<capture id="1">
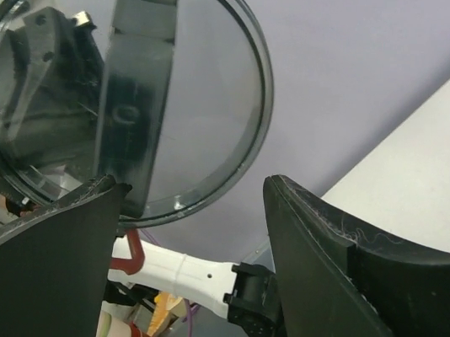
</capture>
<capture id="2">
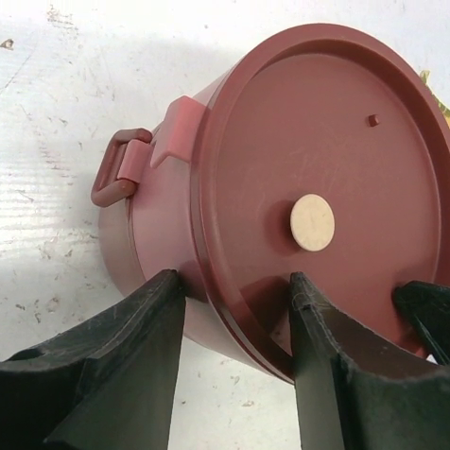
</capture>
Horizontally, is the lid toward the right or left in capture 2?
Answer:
right
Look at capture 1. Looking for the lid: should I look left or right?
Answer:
left
